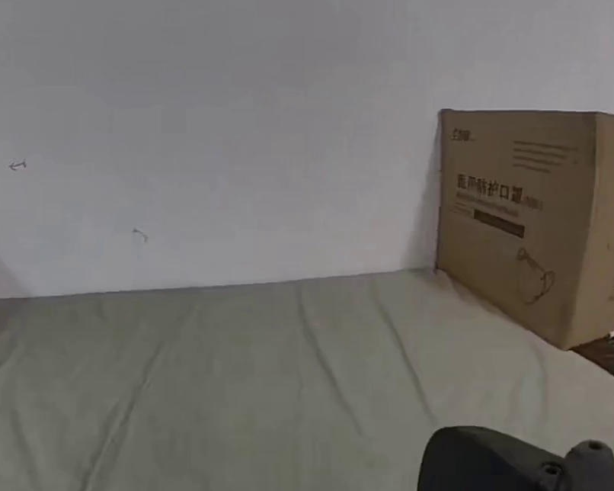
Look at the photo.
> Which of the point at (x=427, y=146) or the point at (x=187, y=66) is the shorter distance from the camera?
the point at (x=187, y=66)
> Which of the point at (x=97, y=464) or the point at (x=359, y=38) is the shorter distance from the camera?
the point at (x=97, y=464)
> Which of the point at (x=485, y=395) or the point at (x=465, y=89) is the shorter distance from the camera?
the point at (x=485, y=395)
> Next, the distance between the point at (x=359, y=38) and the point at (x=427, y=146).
385 mm
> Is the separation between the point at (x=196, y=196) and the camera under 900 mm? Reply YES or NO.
NO
